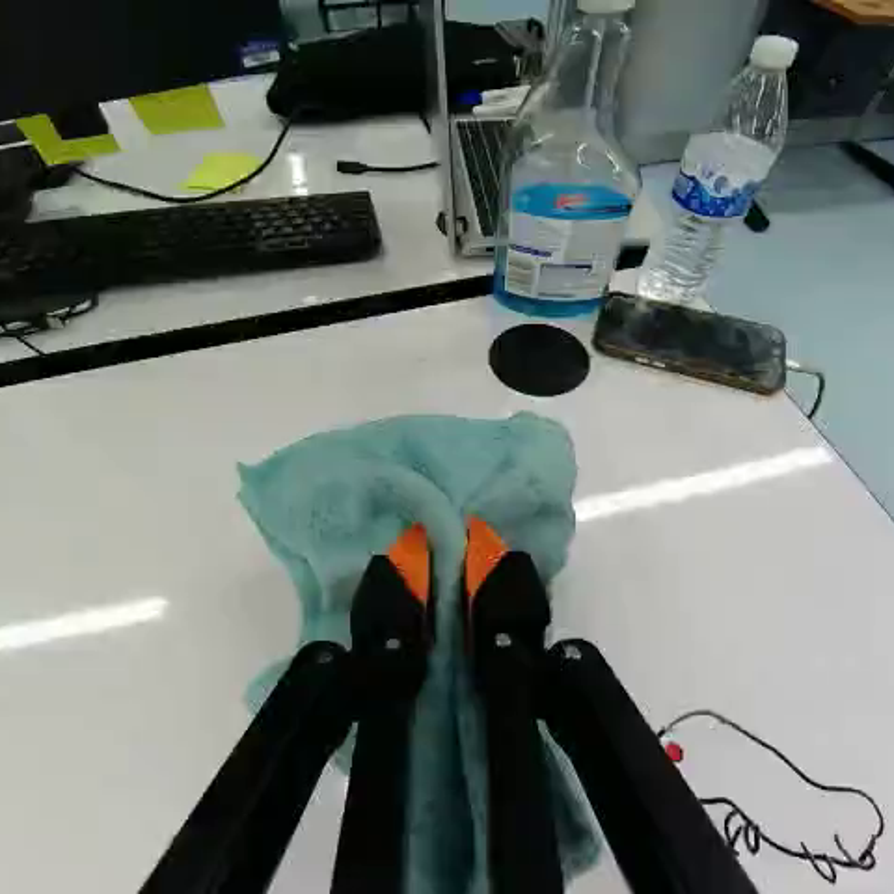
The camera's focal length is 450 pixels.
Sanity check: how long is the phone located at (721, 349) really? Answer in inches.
6.5 inches.
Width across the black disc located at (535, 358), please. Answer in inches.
I'd estimate 3.6 inches.
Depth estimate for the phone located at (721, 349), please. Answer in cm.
Approximately 39.5 centimetres.
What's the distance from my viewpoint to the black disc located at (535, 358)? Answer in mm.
Depth: 404 millimetres.
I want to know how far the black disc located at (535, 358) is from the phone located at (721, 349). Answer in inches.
About 6.5 inches, straight-line.
